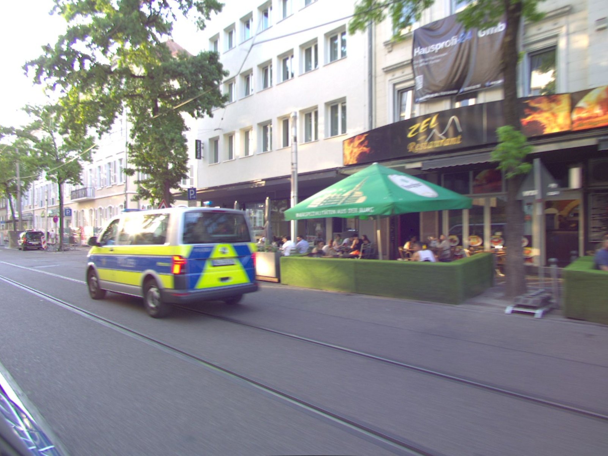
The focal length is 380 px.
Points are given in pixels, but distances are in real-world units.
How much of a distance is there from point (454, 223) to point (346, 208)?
758 centimetres

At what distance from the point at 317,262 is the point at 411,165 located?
4.34m

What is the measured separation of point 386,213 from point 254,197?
13569 mm

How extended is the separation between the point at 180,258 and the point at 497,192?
10472mm

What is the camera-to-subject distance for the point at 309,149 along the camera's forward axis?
18.0 meters

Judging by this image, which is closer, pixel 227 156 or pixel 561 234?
pixel 561 234

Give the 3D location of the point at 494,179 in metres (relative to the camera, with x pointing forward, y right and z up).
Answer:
(12.35, 6.33, 1.57)

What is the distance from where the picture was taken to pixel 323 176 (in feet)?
46.6

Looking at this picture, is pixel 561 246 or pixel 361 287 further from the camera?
pixel 561 246

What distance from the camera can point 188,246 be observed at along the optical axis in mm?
6074

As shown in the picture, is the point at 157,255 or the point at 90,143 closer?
the point at 157,255

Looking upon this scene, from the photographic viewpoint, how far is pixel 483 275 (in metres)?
8.68

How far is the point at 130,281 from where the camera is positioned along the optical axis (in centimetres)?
731

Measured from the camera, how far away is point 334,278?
1003cm

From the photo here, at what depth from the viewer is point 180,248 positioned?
6188 mm

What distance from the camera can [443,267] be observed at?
7935 mm

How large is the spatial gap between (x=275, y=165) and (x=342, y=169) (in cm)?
681

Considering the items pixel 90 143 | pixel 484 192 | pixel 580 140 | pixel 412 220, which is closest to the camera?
pixel 580 140

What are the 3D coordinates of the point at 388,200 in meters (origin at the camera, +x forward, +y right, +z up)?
(8.53, 1.92, 0.62)

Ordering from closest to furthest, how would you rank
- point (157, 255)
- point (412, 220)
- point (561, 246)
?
point (157, 255), point (561, 246), point (412, 220)

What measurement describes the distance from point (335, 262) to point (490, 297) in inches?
148

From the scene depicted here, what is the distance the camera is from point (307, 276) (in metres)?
10.7

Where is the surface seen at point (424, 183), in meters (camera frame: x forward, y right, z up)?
(10.58, 3.41, 1.22)
